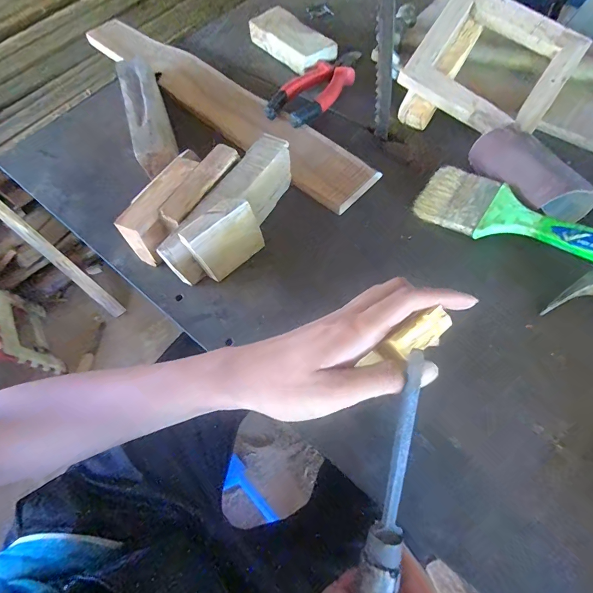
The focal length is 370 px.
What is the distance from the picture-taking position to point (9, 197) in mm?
1169

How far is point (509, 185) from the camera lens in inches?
13.78

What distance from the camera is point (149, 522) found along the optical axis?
0.413m

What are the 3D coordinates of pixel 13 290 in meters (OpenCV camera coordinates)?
(-0.875, -0.019, 1.129)

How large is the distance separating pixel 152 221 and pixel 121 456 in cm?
29.9

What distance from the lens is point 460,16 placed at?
0.418 metres

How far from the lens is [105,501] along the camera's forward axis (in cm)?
41.8

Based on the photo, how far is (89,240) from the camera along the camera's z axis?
39.5 centimetres

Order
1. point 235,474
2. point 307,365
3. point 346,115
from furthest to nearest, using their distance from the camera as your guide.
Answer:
1. point 235,474
2. point 346,115
3. point 307,365

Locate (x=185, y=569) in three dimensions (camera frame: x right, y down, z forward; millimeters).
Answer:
(-121, 296, 397)

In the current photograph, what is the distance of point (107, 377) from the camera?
0.931 ft

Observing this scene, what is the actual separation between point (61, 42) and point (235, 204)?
1.344m

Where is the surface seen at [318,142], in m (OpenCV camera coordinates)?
(0.025, -0.176, 0.418)

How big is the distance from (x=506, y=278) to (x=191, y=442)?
410mm

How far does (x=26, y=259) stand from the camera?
1097 mm

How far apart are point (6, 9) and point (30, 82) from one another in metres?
0.185

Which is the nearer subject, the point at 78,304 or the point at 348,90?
the point at 348,90

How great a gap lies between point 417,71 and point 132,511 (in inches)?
23.20

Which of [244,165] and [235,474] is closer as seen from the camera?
[244,165]

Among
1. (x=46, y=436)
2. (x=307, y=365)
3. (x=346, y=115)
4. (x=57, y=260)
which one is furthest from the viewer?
(x=57, y=260)

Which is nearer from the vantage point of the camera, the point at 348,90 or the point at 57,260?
the point at 348,90

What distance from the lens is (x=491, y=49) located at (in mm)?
436

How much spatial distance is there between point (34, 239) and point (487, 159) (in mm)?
1195
